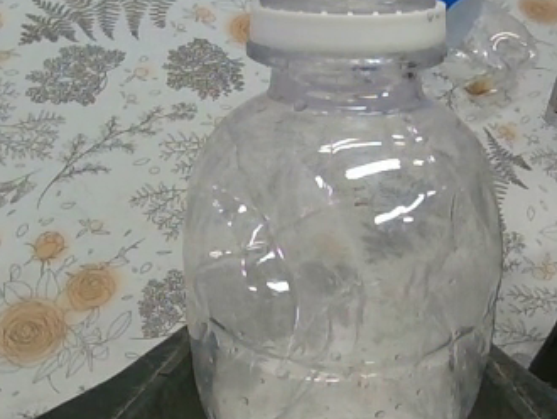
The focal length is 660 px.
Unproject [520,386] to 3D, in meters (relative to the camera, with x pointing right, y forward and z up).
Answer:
(0.039, 0.101, -0.028)

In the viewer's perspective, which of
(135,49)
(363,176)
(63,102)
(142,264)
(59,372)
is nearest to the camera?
(363,176)

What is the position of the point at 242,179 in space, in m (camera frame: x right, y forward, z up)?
(-0.005, 0.102, 0.004)

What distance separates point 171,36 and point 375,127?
0.451m

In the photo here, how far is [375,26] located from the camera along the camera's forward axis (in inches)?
3.73

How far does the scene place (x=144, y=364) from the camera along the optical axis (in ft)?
0.393

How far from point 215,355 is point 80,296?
302 mm

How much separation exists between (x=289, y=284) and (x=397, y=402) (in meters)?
0.028

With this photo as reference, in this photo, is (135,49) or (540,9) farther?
(540,9)

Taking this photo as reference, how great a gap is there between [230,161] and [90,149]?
371 mm

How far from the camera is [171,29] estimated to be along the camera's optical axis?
52.9 cm

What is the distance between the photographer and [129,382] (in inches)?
4.31

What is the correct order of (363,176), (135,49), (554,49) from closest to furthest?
(363,176)
(135,49)
(554,49)

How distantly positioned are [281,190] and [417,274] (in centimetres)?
2.4

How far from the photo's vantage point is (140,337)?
38.2cm

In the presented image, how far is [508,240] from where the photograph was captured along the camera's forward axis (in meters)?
0.441

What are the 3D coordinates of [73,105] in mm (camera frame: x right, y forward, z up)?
(-140, 477, 70)

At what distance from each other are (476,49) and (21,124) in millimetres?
341

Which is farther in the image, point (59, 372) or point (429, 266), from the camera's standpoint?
point (59, 372)

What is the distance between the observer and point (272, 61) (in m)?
0.103

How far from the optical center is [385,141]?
0.100 m

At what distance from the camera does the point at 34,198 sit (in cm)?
43.1

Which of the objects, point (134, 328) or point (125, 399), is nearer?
point (125, 399)
